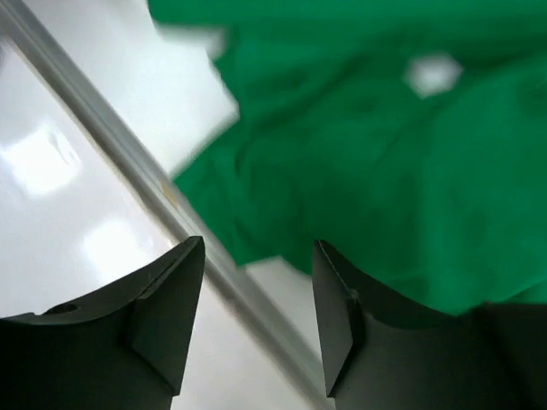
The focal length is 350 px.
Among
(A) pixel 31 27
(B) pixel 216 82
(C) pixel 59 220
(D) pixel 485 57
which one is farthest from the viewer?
(C) pixel 59 220

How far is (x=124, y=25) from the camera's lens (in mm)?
239

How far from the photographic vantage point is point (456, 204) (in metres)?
0.188

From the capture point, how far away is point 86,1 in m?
0.243

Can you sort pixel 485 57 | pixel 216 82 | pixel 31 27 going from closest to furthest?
pixel 485 57, pixel 216 82, pixel 31 27

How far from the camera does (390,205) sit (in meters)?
0.197

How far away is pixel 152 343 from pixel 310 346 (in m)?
0.206

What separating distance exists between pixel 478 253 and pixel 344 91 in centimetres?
11.6

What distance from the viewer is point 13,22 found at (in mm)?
271

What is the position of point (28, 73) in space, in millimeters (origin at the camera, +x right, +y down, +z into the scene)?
(-194, -104, 276)

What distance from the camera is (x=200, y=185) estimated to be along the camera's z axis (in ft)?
0.831

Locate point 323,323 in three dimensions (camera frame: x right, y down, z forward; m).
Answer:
(0.016, 0.038, 0.112)

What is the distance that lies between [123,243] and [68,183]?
0.069 m

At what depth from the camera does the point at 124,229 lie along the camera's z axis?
11.40 inches

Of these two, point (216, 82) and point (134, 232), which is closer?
point (216, 82)

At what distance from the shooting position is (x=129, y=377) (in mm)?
71

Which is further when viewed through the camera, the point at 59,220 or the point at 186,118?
the point at 59,220

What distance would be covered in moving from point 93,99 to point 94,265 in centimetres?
14.5

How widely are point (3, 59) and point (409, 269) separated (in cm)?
34.1

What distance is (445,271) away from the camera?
0.196 metres

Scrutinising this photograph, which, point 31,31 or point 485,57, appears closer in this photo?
point 485,57

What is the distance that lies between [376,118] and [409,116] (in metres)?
0.018

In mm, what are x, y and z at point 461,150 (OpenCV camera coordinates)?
(96, -28, 180)
